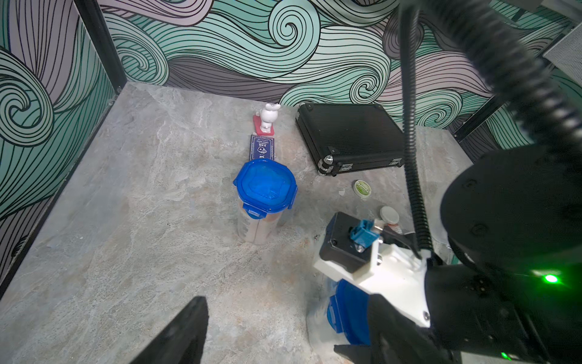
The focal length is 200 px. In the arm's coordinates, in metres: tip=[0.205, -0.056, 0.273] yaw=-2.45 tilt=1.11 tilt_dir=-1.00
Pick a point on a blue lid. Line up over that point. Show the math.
Blue lid: at (265, 183)
Where the gripper would land: (246, 330)
Gap right in the image ≈ -0.001 m
Gap up in the image ≈ 0.155 m
Image right, in the arm's axes = (cos(yaw), sin(yaw)) = (cos(-2.45), sin(-2.45)) = (-0.770, -0.638)
Image up, in the arm's axes = (-sin(yaw), cos(yaw)) = (0.638, -0.770)
Move = gap right × image right + gap up × image up = -0.001 × (-0.770, -0.638) + 0.155 × (0.638, -0.770) = (0.100, -0.119) m
Goal = tip + move = (0.205, -0.056) + (0.100, -0.119) = (0.305, -0.175) m
Length of the move = √(0.100² + (-0.119)²) = 0.155 m
Lined up to begin with (within 0.02 m)? 0.155 ≥ 0.02, so no
